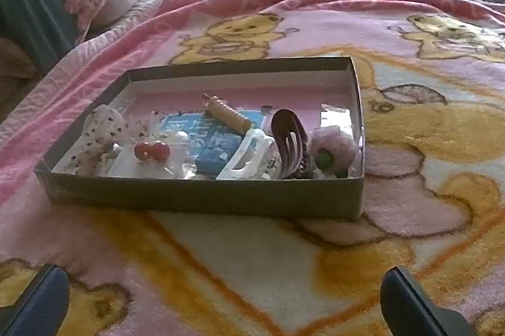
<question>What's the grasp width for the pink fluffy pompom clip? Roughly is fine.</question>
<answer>~4 centimetres</answer>
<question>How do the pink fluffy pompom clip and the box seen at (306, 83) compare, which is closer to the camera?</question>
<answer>the pink fluffy pompom clip</answer>
